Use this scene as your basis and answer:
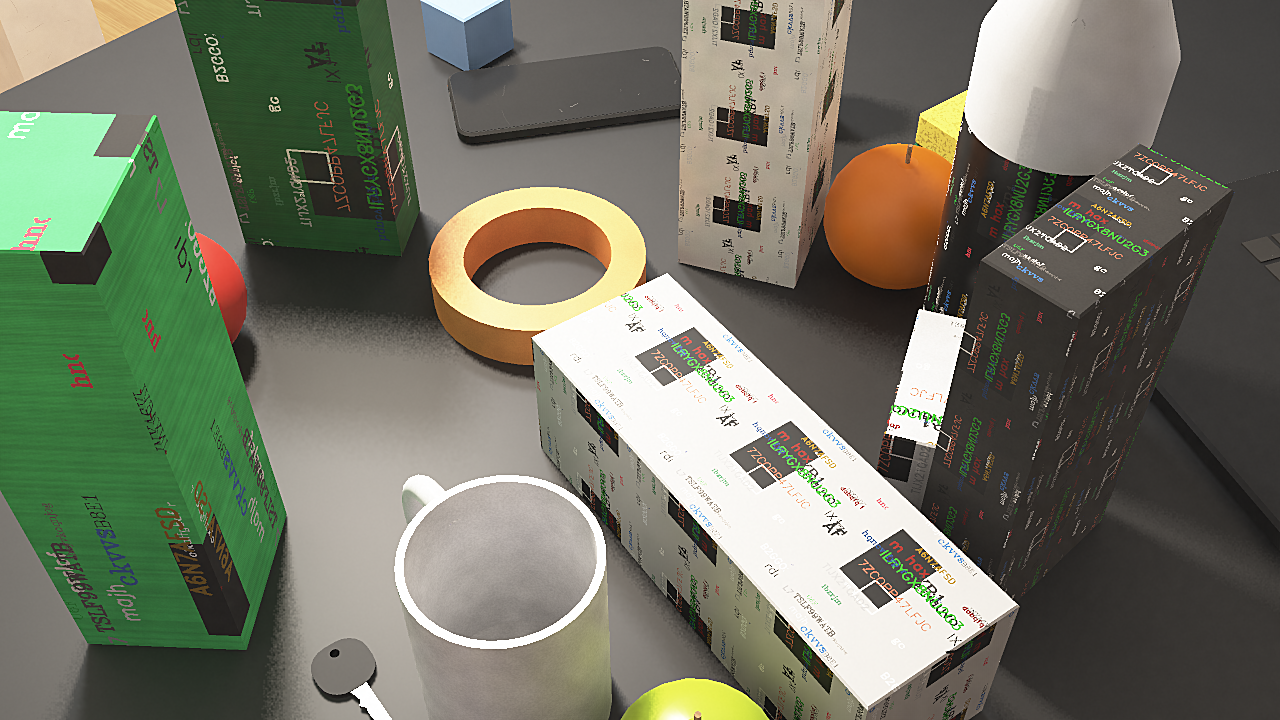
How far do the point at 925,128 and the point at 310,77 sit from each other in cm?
34.4

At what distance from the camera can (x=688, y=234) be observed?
682 mm

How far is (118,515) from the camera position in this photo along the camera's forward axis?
471mm

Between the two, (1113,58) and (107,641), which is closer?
(1113,58)

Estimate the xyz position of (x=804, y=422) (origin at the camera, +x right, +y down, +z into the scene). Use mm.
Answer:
(66, 25, 521)

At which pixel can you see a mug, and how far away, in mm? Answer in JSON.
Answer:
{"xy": [502, 590], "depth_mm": 522}

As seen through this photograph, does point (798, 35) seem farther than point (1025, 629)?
Yes

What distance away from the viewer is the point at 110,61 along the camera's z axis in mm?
838

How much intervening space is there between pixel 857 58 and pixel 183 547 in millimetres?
537

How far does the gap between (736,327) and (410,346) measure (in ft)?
0.542

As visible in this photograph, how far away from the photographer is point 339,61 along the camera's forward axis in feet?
2.027

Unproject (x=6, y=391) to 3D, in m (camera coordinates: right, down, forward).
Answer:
(-0.207, 0.010, 0.425)

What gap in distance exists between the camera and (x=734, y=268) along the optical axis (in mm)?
688

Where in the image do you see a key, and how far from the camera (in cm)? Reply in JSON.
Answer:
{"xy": [348, 674], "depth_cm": 52.3}

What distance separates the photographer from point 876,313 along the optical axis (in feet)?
2.202

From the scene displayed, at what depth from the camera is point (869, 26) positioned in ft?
2.828

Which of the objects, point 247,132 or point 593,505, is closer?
point 593,505

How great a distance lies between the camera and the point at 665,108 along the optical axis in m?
0.786

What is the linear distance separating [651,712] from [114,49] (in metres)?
0.617
